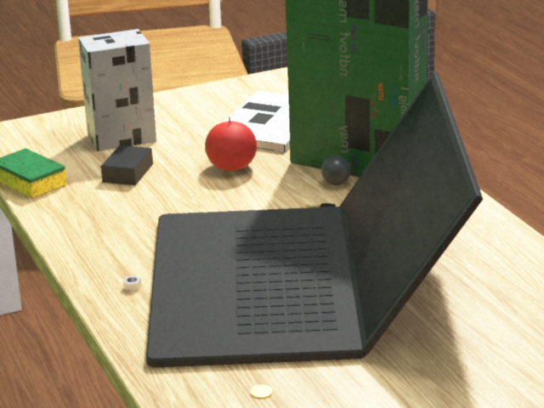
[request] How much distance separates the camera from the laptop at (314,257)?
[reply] 1.79 metres
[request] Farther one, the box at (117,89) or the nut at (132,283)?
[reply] the box
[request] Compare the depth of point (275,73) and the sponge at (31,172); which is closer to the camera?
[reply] the sponge at (31,172)
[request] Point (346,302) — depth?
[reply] 1.69 metres
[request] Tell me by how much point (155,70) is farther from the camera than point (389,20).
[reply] 1.61 metres
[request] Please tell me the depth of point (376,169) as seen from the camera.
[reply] 1.85 metres
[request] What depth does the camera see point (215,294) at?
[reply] 1.72 metres
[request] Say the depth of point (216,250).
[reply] 1.82 metres
